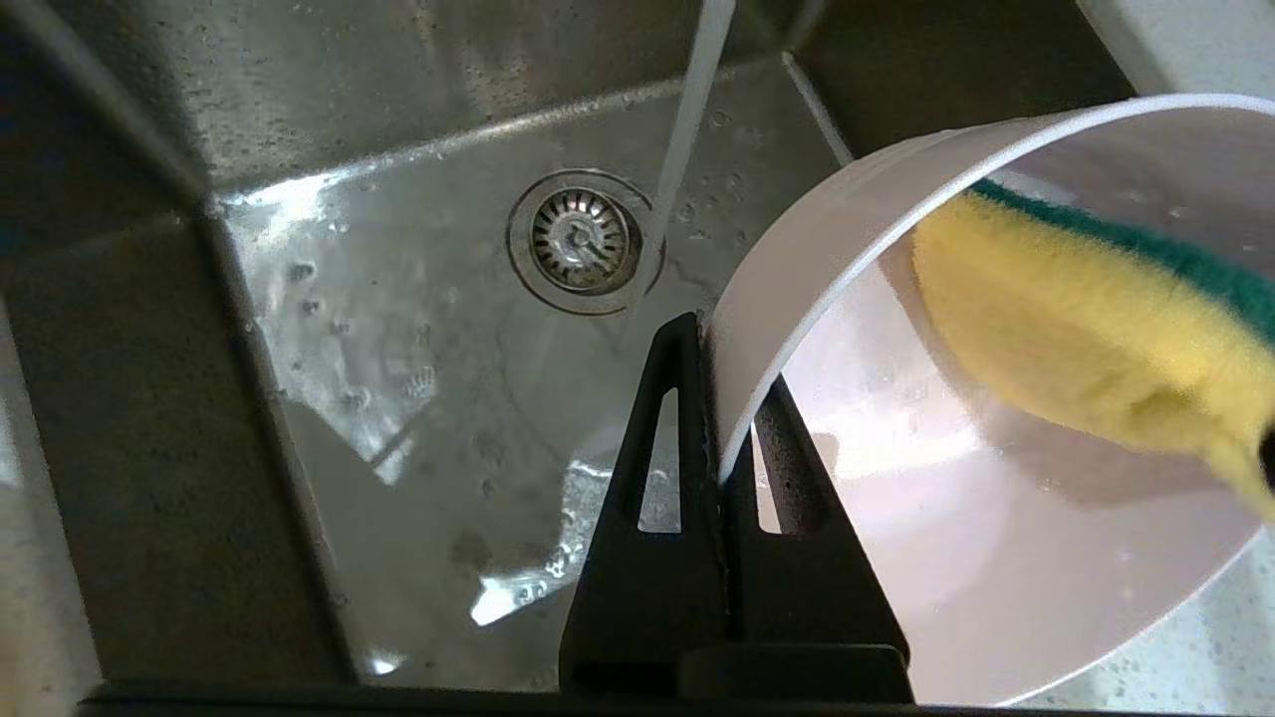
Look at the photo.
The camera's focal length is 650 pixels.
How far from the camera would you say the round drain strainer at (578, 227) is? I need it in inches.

19.5

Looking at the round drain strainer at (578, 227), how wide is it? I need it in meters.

0.074

